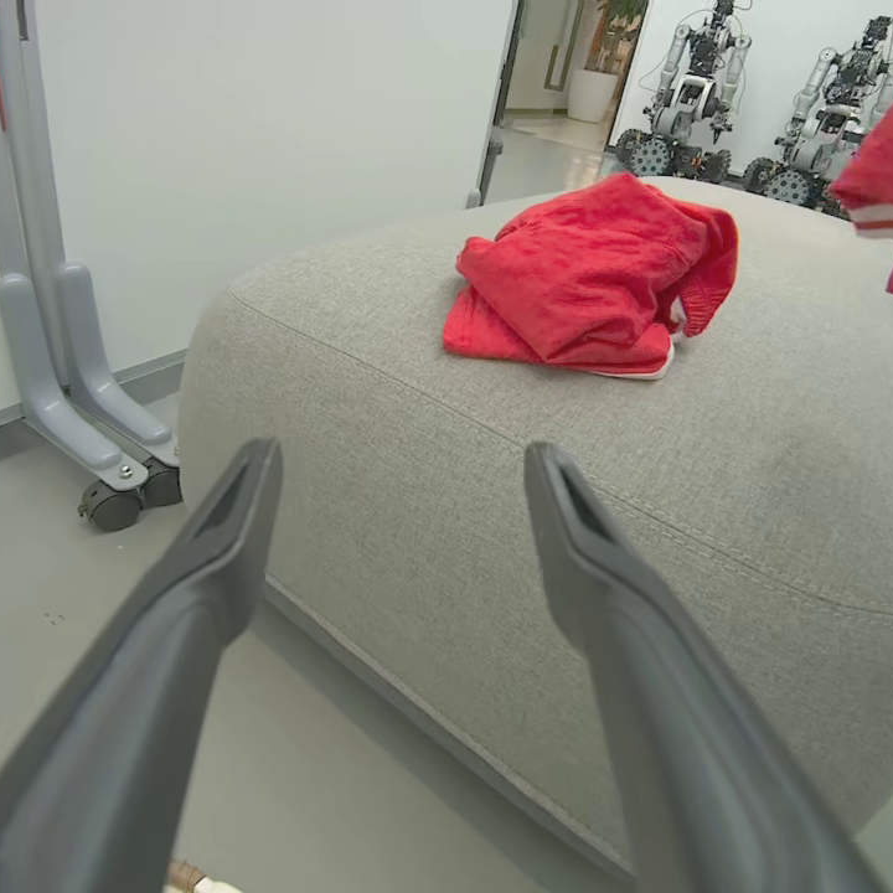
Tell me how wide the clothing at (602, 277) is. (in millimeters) 114 millimeters
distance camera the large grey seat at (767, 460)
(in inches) 12.8 inches
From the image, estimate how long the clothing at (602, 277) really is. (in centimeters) 17.0 centimeters
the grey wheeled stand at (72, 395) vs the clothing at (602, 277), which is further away the grey wheeled stand
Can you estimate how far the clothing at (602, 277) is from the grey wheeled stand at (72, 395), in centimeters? 66.7 centimeters
